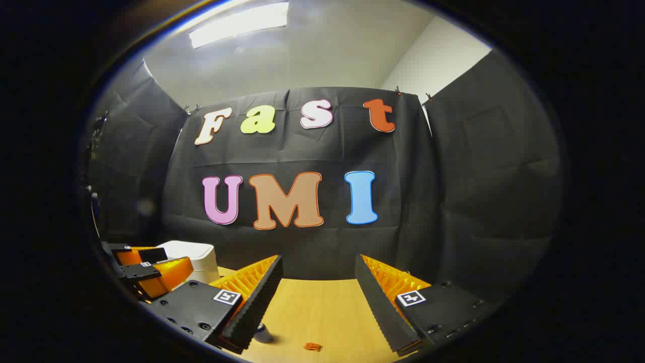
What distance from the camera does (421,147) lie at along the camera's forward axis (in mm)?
793

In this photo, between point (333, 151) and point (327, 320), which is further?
point (333, 151)

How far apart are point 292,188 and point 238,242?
43.3 centimetres

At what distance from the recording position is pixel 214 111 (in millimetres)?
972

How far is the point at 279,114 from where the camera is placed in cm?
88.9

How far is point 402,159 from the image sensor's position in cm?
78.6

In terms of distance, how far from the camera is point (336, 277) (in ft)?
2.405

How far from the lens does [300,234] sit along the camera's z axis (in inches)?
29.69

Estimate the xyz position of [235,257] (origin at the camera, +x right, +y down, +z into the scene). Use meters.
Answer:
(-0.447, 0.371, 0.759)

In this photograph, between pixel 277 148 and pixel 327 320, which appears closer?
pixel 327 320

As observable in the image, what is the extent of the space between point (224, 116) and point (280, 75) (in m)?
1.252

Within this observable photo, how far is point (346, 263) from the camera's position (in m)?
0.734

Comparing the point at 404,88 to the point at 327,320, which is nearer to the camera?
the point at 327,320

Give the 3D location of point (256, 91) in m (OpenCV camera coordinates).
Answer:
(-0.859, -1.669, 1.749)

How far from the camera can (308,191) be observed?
0.770m

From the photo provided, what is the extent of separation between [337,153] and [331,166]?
8.6 centimetres

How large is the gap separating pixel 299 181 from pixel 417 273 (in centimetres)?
85.2

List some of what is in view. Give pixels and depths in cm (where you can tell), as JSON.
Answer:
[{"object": "tabletop", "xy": [322, 307], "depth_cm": 49.1}, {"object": "can", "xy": [263, 334]}, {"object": "orange scrap", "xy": [312, 346]}, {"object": "bin", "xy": [194, 259], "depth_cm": 32.6}]
